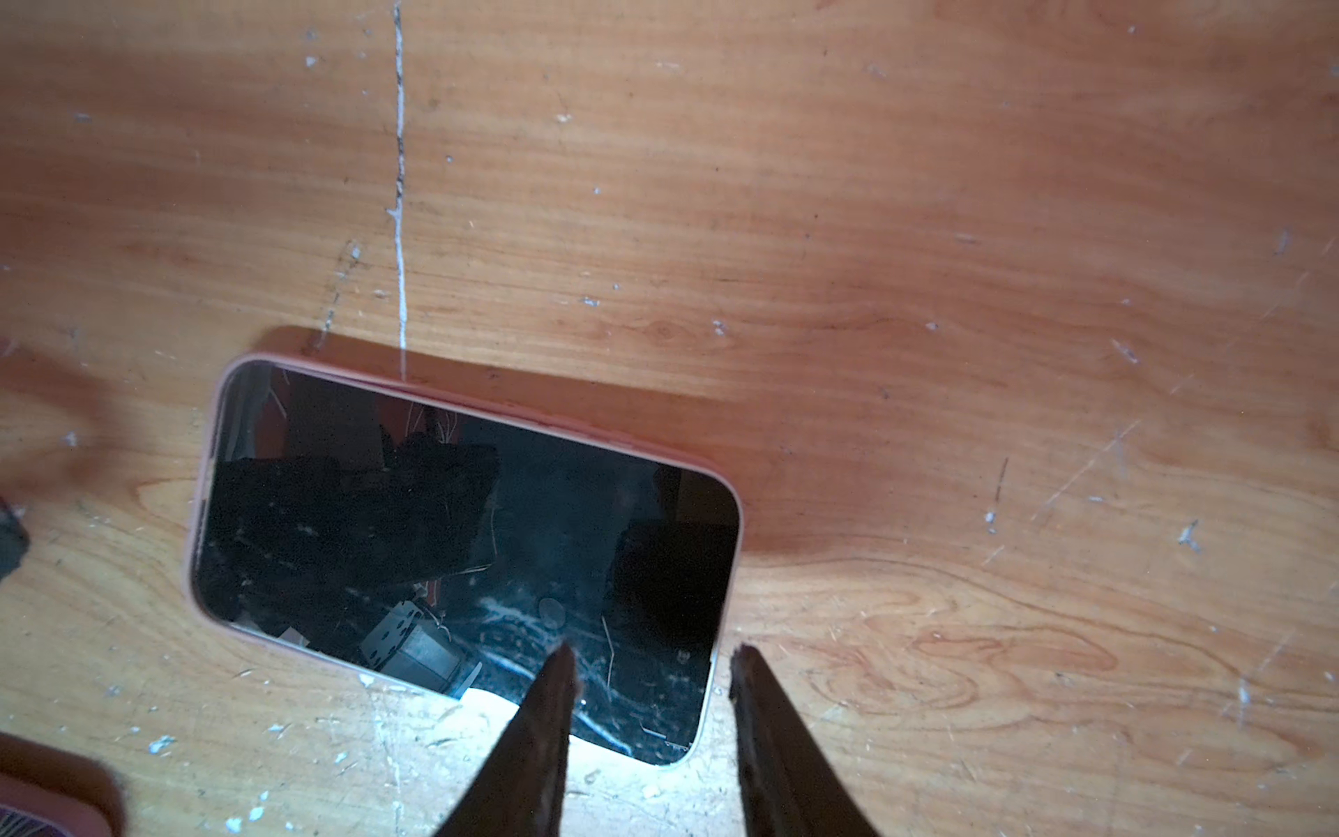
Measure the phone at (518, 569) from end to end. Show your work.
True span ≈ 15.6 cm
Edges: (200, 480), (719, 626)
Span in the image = √((719 − 200)² + (626 − 480)²) = 539 px
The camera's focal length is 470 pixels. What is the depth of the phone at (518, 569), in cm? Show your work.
Depth = focal length × true span / span in the image = 470 × 15.6 / 539 = 13.6 cm
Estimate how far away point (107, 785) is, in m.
0.147
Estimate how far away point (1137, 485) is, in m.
0.126
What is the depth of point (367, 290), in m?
0.138
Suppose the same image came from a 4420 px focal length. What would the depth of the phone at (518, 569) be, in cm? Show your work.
Depth = focal length × true span / span in the image = 4420 × 15.6 / 539 = 127.9 cm
